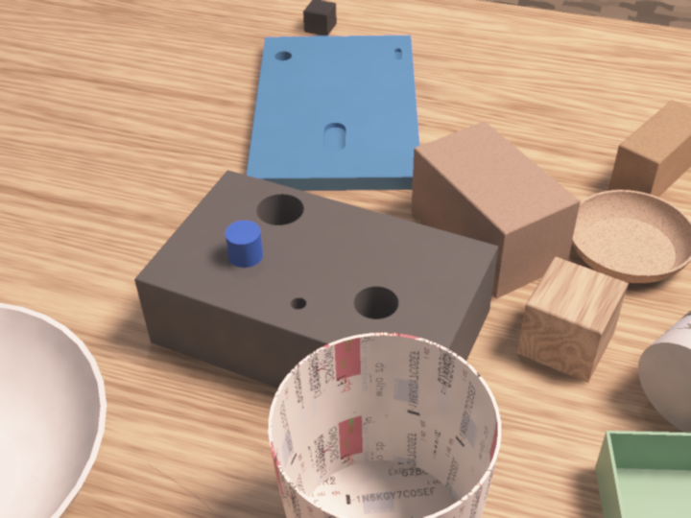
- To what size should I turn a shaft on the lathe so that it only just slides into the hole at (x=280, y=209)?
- 0.030 m.
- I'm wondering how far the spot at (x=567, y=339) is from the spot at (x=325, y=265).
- 0.145 m.
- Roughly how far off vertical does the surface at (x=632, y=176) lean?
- 0°.
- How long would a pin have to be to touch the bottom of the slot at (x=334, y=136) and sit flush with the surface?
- 0.005 m.
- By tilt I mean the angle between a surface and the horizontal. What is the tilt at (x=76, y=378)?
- 56°.
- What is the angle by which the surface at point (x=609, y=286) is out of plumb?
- 90°.
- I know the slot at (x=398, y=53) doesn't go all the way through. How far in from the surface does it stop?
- 0.003 m.
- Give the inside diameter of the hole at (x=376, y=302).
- 0.025 m.
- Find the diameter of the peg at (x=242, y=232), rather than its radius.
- 0.020 m.
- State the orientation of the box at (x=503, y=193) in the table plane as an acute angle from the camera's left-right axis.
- 60°.
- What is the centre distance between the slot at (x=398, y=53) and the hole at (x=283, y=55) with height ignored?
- 0.097 m.
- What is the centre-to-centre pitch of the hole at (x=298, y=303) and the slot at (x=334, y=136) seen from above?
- 0.213 m.
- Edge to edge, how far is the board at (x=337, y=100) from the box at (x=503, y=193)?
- 0.017 m.
